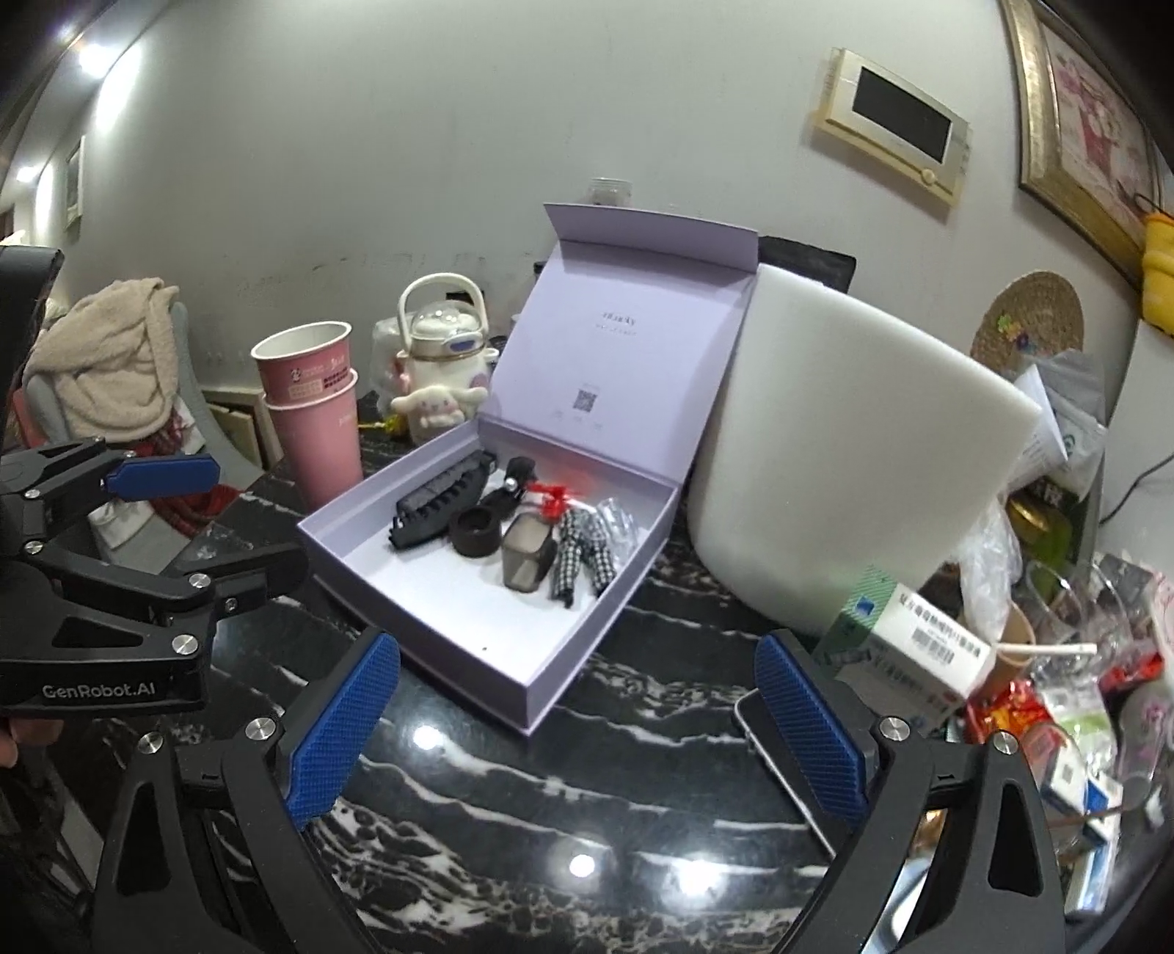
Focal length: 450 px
**Question:** If the robot exchanged the positions of the white foam block at (x=843, y=456) and the red clip at (x=551, y=500), would the white foam block at (x=843, y=456) appear on the right or left of the red clip at (x=551, y=500)?
**Answer:** Left.

**Question:** To grab the smoky translucent clip at (x=527, y=561) from the side while staying clear of the white foam block at (x=843, y=456), approach from its left or right side, camera's view?
**Answer:** Left.

